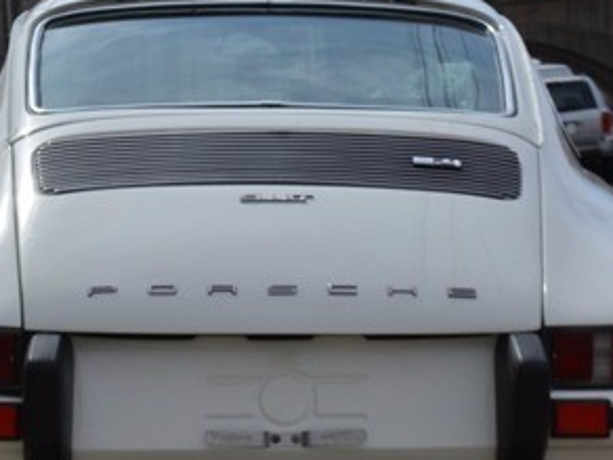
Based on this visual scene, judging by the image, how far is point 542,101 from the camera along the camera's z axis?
4.16 metres

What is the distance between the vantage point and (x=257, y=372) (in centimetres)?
326

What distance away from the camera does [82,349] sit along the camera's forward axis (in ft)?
10.7

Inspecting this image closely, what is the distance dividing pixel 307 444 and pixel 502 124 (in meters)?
1.15

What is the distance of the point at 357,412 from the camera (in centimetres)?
327

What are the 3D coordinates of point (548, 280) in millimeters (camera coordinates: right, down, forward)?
(570, 118, 3347)

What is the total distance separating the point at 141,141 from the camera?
3654mm

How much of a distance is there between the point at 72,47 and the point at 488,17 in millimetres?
1305

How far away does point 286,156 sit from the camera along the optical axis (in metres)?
3.59

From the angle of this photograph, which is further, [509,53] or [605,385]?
[509,53]

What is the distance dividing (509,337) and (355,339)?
1.15ft

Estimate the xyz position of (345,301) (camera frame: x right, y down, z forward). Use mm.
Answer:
(88, 162, 3227)

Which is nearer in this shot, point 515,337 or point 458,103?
point 515,337

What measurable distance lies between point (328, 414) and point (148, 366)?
1.41 ft

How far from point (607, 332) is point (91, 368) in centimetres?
120

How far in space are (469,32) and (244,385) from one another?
5.39ft

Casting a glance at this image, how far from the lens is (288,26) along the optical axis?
4.32 meters

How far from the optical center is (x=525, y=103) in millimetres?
4083

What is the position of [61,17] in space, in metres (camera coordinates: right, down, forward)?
(-0.76, -0.66, 4.39)

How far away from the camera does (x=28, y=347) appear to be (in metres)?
3.21

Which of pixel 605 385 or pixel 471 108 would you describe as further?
pixel 471 108
